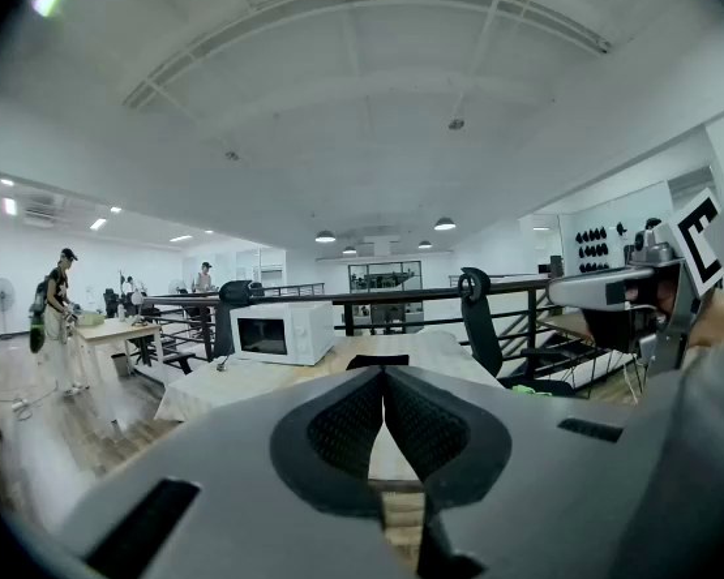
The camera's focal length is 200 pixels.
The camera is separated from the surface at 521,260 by 3.44 m.
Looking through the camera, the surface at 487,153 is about 2.63 m away.
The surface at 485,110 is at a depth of 1.78 m.
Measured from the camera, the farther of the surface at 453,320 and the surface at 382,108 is the surface at 382,108.
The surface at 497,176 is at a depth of 3.01 m.
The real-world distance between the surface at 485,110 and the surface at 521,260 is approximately 3.07 m.
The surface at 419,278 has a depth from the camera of 7.12 m.
